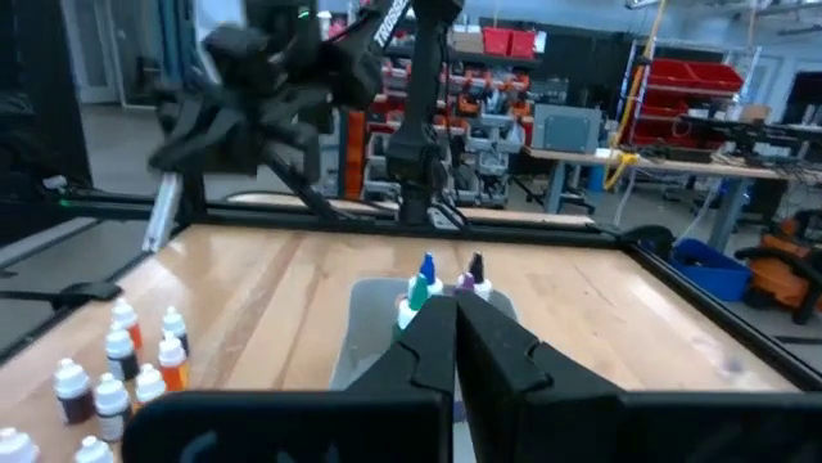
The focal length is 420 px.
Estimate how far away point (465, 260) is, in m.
0.619
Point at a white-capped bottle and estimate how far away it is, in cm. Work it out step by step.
Pixel: (112, 405)
Edges: (107, 373), (118, 439)
Size in the image = sqrt((118 - 107)**2 + (439 - 373)**2) = 67 px
Actual size ~ 4.7 cm
Depth = focal length * actual size / size in the image = 420 * 4.7 / 67 = 29.5 cm
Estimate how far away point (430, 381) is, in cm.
6.0
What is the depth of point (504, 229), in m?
0.716
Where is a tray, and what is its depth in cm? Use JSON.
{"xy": [375, 291], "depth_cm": 36.5}
